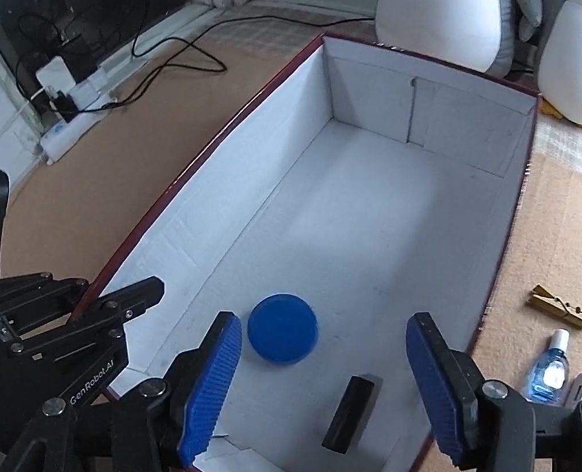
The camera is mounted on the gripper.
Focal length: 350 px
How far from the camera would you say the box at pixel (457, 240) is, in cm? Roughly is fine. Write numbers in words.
Twenty-six centimetres
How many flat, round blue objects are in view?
One
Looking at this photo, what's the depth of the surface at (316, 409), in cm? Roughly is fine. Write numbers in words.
Twenty-two centimetres
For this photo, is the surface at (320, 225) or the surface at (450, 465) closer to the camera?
The surface at (450, 465)
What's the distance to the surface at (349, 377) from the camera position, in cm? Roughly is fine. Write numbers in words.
Twenty-three centimetres
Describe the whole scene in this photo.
A black gripper with blue finger pads reaches over an open white box with a dark red rim, which holds a round blue object and a black oblong one. A small clear bottle with blue contents and a gold-coloured item lie to the right on a tan surface. Black cables and a white power strip are at the upper left.
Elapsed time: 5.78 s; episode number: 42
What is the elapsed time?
5.78 s
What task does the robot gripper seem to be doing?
Moving objects into or out of a box
